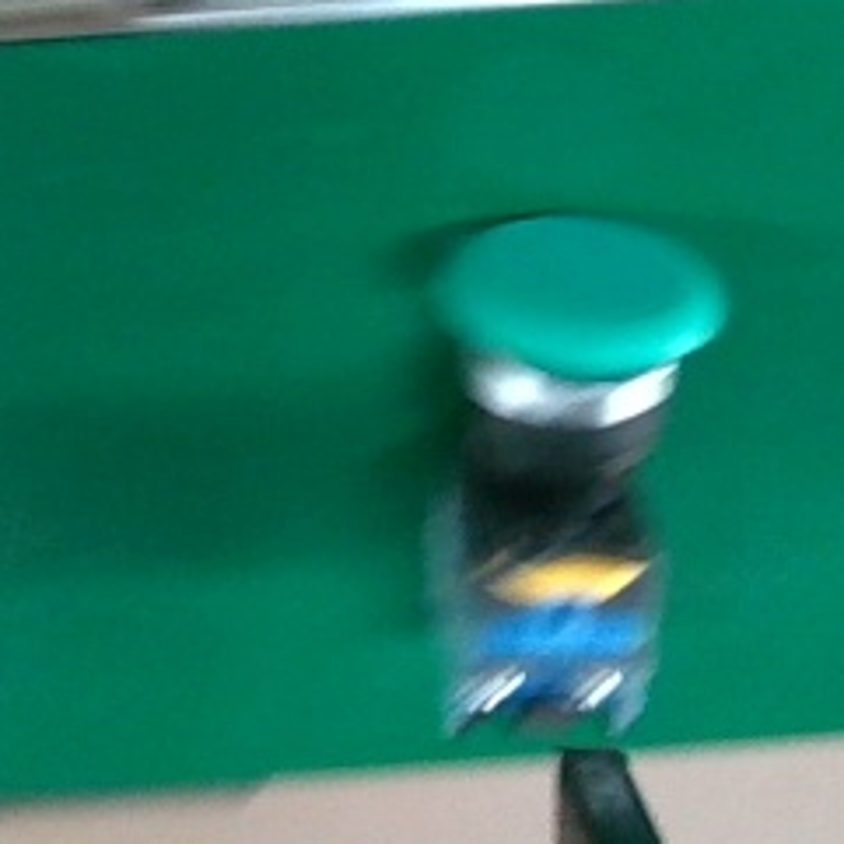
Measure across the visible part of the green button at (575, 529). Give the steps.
Actual span ~ 8.3 cm
Edges: (573, 724), (580, 217)
Span in pixels = sqrt((580 - 573)**2 + (724 - 217)**2) = 507 px
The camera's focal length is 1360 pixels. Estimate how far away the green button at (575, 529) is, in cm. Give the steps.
Distance from the camera = focal length * actual span / span in pixels = 1360 * 8.3 / 507 = 22.3 cm
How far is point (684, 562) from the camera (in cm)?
23.6
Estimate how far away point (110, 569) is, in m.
0.237
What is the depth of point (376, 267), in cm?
21.2
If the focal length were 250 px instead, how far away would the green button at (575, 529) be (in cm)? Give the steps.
Distance from the camera = focal length * actual span / span in pixels = 250 * 8.3 / 507 = 4.1 cm
